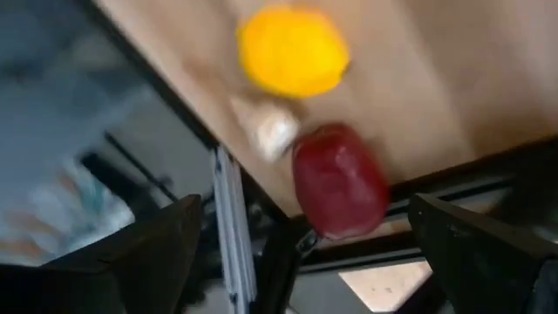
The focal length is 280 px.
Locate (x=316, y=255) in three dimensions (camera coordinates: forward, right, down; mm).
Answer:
(306, 34, 107)

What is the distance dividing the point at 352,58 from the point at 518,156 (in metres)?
0.129

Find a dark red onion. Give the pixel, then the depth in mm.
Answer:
(340, 182), 206 mm

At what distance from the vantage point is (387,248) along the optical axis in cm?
26.9

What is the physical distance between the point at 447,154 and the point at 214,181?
201mm

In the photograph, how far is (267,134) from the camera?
0.209 m

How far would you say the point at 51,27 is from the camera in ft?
0.797

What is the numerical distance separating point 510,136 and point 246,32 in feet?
0.611

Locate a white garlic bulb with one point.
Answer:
(272, 130)

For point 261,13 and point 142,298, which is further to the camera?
point 261,13

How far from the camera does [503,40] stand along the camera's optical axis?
6.33 inches

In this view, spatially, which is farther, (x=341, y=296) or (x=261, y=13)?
(x=341, y=296)

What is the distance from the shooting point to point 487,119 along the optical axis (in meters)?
0.188

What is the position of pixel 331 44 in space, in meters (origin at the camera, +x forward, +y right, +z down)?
(0.162, 0.027, -0.065)

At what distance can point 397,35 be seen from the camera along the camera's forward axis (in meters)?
0.177

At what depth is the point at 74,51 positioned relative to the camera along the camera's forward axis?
0.825 ft

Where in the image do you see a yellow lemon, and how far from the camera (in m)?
(294,51), 0.159 m

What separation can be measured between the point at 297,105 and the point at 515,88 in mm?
144

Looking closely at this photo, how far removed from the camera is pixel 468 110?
189 mm

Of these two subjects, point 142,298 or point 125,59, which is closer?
point 142,298
